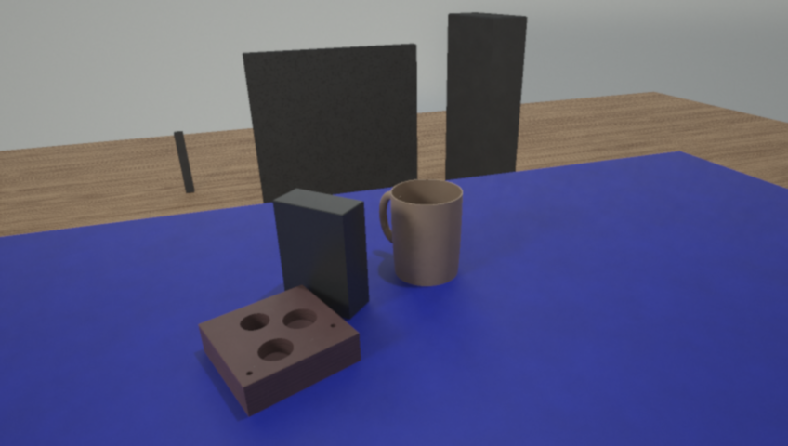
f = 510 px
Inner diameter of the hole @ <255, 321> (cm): 2.6 centimetres
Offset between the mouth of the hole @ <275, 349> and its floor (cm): 1.4 centimetres
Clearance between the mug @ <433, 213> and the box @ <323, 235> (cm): 5.2 centimetres
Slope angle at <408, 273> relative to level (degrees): 86°
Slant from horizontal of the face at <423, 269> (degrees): 87°
